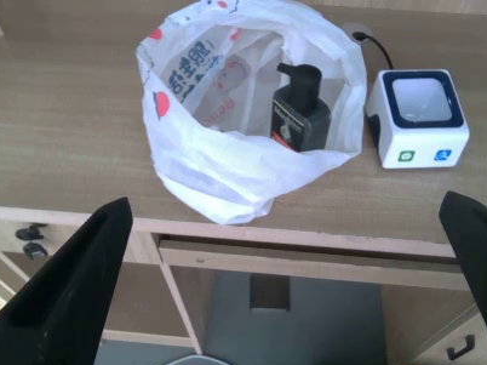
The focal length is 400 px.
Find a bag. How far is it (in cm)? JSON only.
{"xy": [211, 56], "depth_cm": 55.0}
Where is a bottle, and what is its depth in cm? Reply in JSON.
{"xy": [299, 109], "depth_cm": 40.9}
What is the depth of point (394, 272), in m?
0.551
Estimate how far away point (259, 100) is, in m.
0.556
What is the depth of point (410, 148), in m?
0.471
